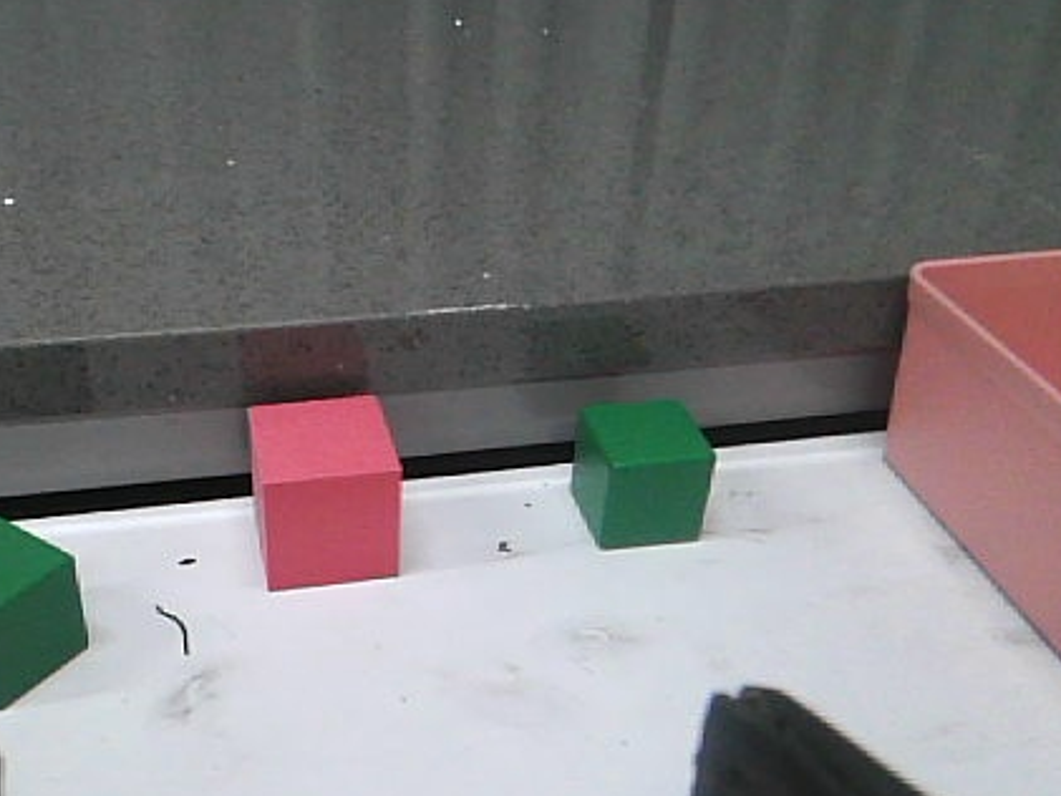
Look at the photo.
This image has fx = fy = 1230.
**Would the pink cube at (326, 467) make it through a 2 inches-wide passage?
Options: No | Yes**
No

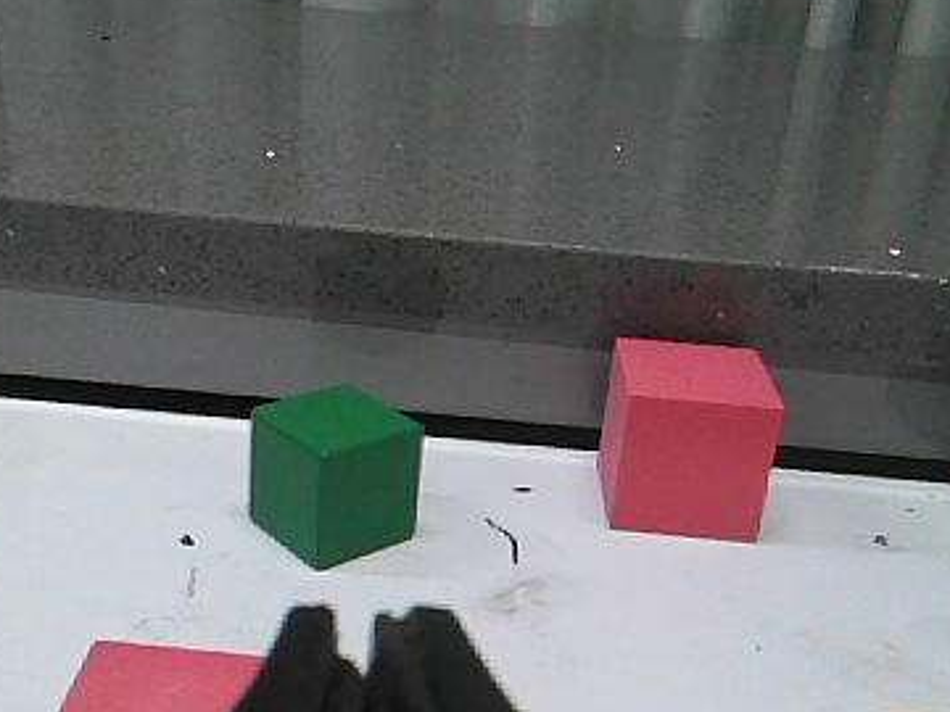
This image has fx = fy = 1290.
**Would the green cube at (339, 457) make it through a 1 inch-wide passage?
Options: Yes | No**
No

